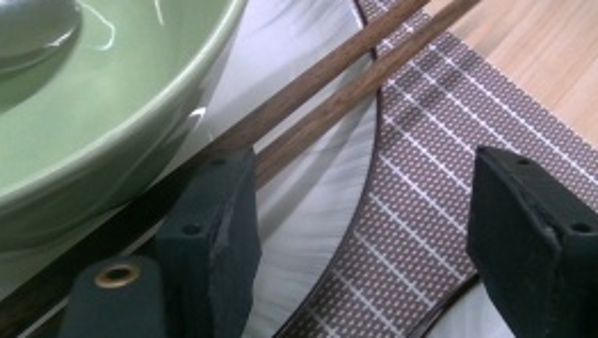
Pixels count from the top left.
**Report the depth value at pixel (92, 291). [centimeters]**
approx. 6.4 cm

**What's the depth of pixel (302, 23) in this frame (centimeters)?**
approx. 15.2 cm

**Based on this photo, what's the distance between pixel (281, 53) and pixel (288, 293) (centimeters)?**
approx. 7.8 cm

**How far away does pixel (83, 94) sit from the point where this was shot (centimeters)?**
approx. 14.0 cm

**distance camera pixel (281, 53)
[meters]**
approx. 0.154 m

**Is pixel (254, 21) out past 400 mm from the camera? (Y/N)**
N

